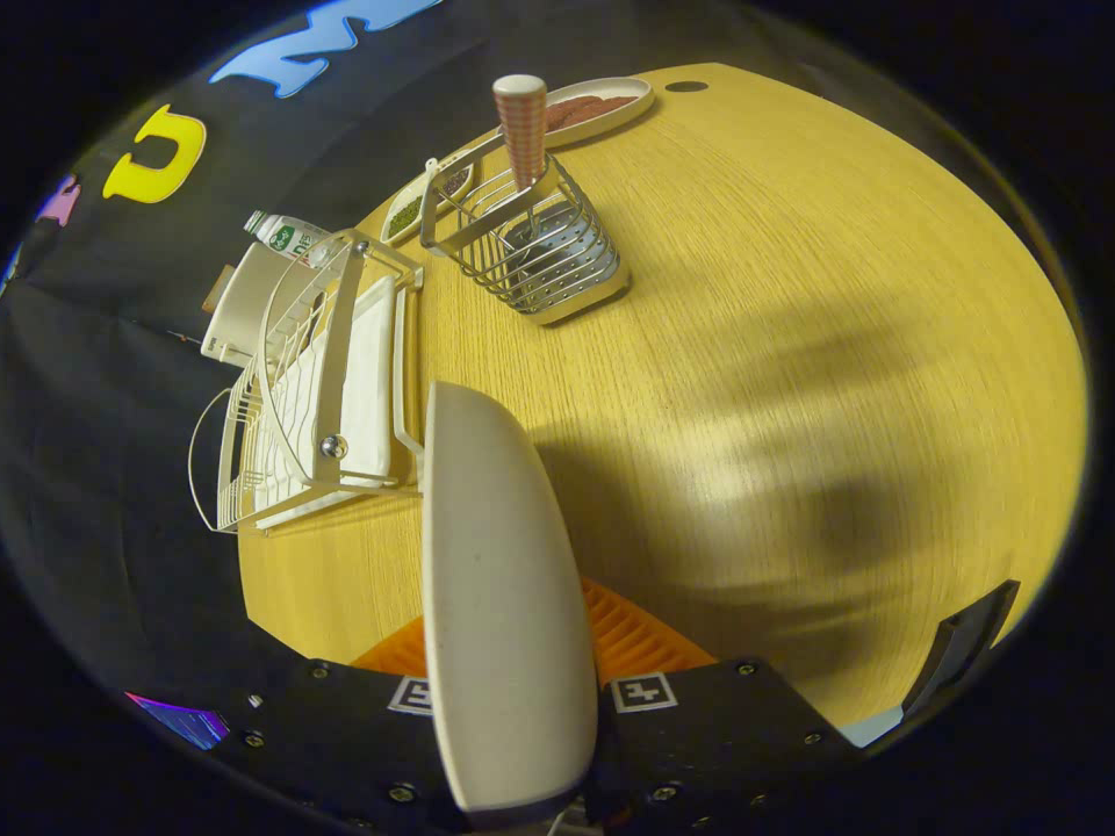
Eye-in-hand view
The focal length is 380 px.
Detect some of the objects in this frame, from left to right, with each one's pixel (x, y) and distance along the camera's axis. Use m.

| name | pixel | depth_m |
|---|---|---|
| white container | [230, 337] | 0.372 |
| white plastic bottle | [290, 237] | 0.349 |
| white dish rack | [315, 418] | 0.194 |

